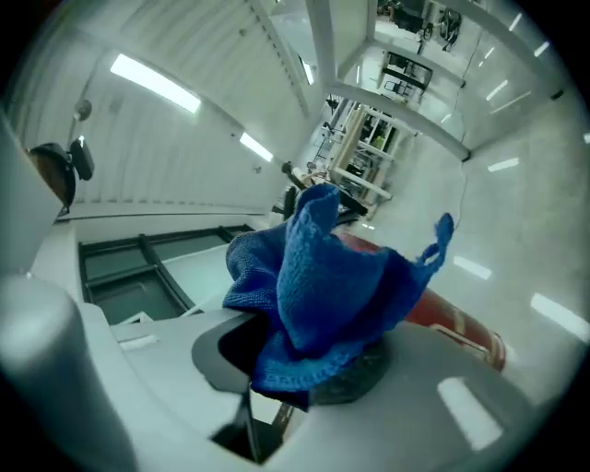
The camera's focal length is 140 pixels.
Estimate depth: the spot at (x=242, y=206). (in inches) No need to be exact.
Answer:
Approx. 142 in
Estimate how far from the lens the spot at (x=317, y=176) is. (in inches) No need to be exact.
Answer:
Approx. 67 in
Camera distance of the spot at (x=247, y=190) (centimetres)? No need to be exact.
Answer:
Approx. 342 cm
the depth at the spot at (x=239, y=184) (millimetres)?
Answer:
Approx. 3047 mm
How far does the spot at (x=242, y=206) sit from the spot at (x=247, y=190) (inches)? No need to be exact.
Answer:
Approx. 19 in
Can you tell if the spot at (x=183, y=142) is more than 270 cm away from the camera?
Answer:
No
